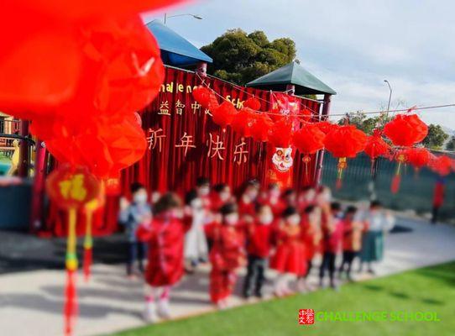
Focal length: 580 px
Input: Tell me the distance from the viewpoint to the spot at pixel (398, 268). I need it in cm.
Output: 172.1
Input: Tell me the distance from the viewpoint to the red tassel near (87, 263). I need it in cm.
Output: 171.8
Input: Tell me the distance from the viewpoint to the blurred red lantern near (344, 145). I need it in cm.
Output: 304.3
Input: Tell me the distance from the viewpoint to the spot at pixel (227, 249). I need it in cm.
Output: 169.2
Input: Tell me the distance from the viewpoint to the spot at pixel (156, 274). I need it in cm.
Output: 169.3
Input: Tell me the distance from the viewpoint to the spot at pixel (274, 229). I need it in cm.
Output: 170.8
